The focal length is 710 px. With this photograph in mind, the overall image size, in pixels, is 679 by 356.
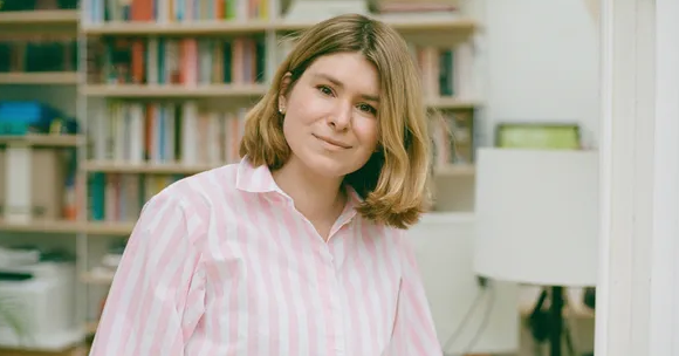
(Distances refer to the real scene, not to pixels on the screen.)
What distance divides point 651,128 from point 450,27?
1953mm

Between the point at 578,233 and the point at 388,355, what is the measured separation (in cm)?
67

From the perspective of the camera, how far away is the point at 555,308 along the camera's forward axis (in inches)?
72.9

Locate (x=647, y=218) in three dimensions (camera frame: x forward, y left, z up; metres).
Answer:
(1.13, -0.49, -0.06)

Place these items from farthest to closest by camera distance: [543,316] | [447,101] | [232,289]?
[447,101] → [543,316] → [232,289]

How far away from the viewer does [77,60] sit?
3.39 metres

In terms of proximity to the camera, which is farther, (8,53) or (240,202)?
(8,53)

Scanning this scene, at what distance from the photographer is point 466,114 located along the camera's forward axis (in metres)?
3.05

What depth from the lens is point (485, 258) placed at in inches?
70.4

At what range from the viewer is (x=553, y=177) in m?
1.68

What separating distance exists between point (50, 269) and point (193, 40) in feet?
4.09

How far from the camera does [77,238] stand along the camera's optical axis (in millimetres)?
3552

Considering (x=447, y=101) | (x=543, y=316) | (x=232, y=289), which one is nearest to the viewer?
(x=232, y=289)

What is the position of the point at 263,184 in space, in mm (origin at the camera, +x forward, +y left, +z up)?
(1114, 118, -10)

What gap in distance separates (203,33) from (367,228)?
218 centimetres

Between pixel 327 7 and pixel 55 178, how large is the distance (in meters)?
1.51

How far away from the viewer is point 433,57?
119 inches

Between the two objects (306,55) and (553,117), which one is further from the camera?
(553,117)

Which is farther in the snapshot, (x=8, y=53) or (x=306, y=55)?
(x=8, y=53)

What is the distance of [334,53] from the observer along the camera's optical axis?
1094 mm

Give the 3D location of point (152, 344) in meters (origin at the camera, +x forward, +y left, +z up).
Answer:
(1.02, 0.27, -0.24)

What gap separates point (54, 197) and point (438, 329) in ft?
6.99

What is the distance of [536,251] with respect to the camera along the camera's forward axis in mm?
1693
